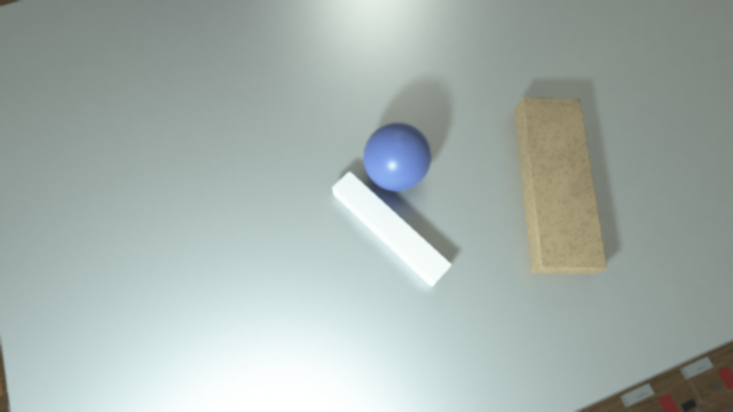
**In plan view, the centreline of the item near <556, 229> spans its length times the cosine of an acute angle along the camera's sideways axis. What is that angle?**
89 degrees

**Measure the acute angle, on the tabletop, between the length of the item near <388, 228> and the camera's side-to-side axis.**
44 degrees

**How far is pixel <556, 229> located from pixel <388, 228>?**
0.158 m

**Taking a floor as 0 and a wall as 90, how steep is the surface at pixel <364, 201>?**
0 degrees

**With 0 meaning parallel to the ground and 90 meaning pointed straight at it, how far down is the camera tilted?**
71 degrees

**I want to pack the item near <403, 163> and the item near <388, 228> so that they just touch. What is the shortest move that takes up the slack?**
0.009 m

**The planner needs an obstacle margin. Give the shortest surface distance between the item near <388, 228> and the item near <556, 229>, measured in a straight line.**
0.081 m

